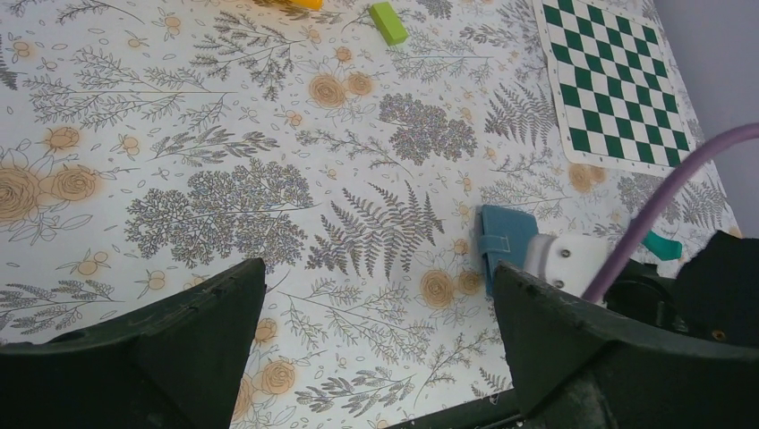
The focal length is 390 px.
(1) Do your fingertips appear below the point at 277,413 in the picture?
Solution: No
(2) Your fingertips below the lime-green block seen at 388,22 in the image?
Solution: Yes
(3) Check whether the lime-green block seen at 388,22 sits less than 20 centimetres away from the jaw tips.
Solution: No
